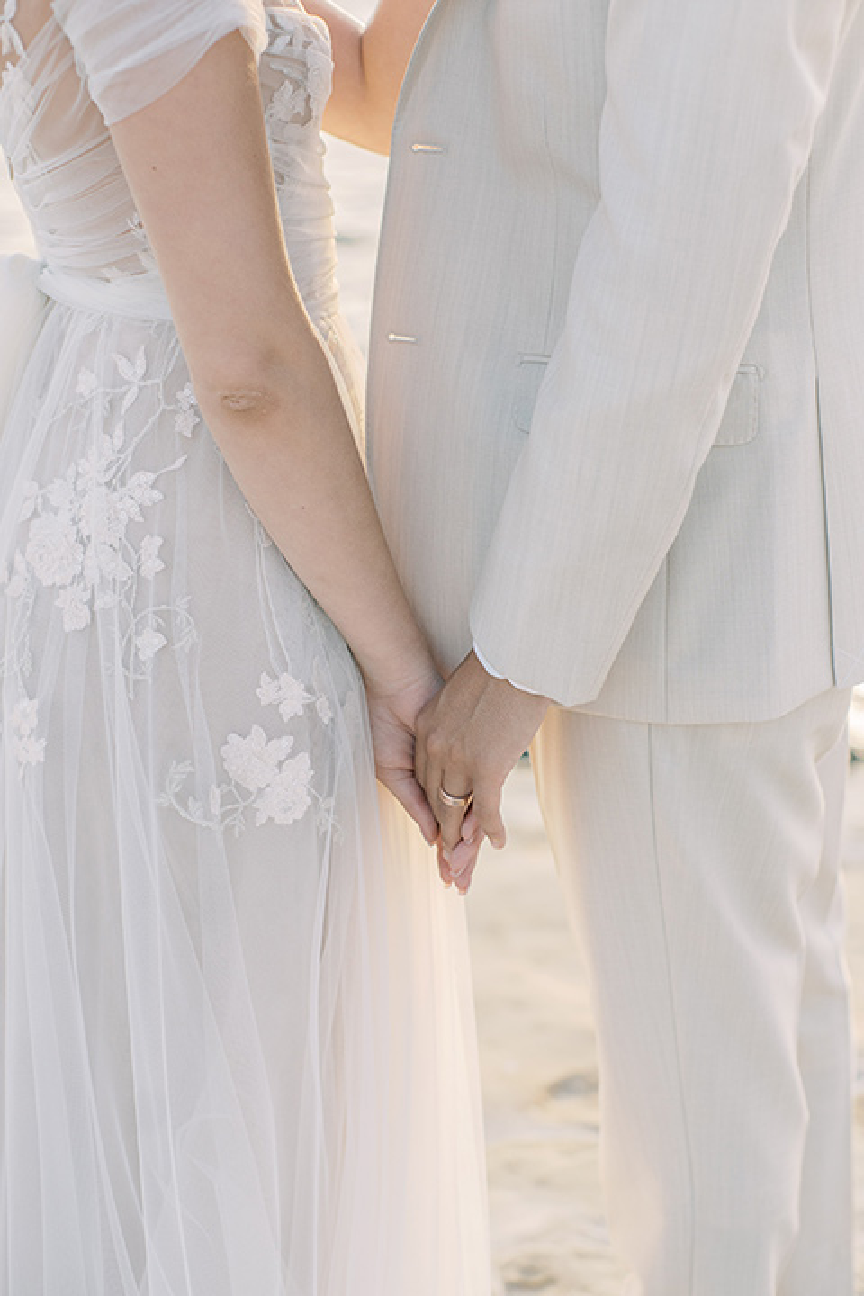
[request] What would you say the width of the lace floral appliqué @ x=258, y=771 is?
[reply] Approximately 9 cm
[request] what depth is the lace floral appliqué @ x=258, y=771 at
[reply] Approximately 144 cm
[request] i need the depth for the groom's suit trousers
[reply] Approximately 151 cm
